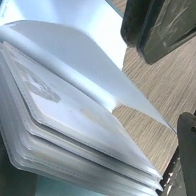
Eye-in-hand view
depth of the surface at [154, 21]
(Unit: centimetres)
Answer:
~13.0 centimetres
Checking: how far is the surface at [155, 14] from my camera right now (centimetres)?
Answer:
~12.8 centimetres
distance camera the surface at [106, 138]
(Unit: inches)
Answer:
~4.9 inches
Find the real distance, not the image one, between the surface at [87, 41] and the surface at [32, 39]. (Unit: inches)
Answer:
~1.5 inches
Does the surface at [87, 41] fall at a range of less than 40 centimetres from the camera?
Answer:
yes
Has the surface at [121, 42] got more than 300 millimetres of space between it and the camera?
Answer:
no
